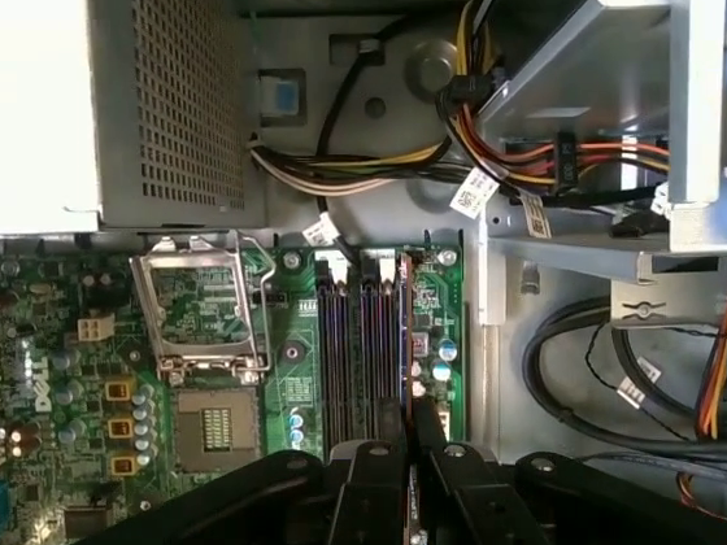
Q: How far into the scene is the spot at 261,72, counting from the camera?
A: 9.5 inches
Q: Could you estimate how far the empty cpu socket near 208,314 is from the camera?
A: 9.5 inches
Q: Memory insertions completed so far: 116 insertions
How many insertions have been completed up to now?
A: So far, 116 insertions have been completed.
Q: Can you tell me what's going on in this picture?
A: A black gripper holds a thin, stick-like board next to the memory slots inside an open desktop computer case.
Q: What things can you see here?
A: Green circuit board, memory slots, metal socket frame, coloured cables, perforated metal box, metal case, black gripper
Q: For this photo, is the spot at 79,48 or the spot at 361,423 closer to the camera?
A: the spot at 79,48
